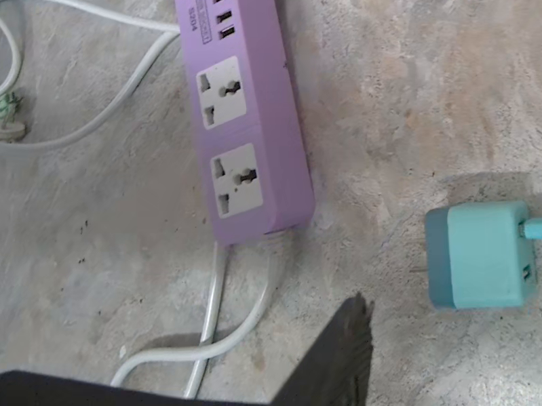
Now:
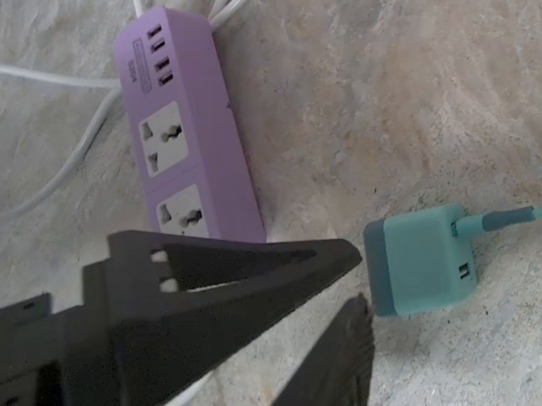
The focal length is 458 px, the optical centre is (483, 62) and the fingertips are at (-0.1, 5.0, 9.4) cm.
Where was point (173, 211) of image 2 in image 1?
[227, 167]
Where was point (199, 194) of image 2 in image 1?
[255, 153]
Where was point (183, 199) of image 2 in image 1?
[238, 156]
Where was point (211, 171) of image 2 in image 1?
[268, 131]
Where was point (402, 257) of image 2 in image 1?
[464, 250]
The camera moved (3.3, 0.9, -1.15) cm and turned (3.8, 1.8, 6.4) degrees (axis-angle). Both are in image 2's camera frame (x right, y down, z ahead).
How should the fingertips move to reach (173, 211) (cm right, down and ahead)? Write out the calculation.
Same point in image 1: (227, 167)
Lens distortion: small
With the camera's turn undone = (227, 167) rotated by (-3.8, -1.8, -6.4) degrees = (218, 232)
Shift in x = 218 - 173 = 45 px
Pixels from centre = 218 - 483 = -265 px
Depth = (focal length · move right - pixels from centre · move ahead) / shift = (458 · 3.3 - (-265) · (-1.15)) / 45 = (1511.4 - 304.75) / 45 = 1206.65 / 45 = 26.8 cm
Right of the camera ≈ -18.1 cm
Down from the camera ≈ 8.0 cm
From the fingertips = (right, down, depth) - fingertips = (-18.1, 8.0, 26.8) - (-0.1, 5.0, 9.4) = (-18.0, 3.0, 17.4) cm
Is that point where the fingertips would close? no
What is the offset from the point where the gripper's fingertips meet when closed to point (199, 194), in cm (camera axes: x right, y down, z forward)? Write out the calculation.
Same point in image 1: (255, 153)
Lens distortion: small
With the camera's turn undone = (255, 153) rotated by (-3.8, -1.8, -6.4) degrees = (246, 213)
Shift in x = 246 - 199 = 47 px
Pixels from centre = 246 - 483 = -237 px
Depth = (focal length · move right - pixels from centre · move ahead) / shift = (458 · 3.3 - (-237) · (-1.15)) / 47 = (1511.4 - 272.55) / 47 = 1238.85 / 47 = 26.4 cm
Right of the camera ≈ -16.3 cm
Down from the camera ≈ 7.0 cm
From the fingertips = (right, down, depth) - fingertips = (-16.3, 7.0, 26.4) - (-0.1, 5.0, 9.4) = (-16.2, 2.0, 17.0) cm
Is that point where the fingertips would close? no
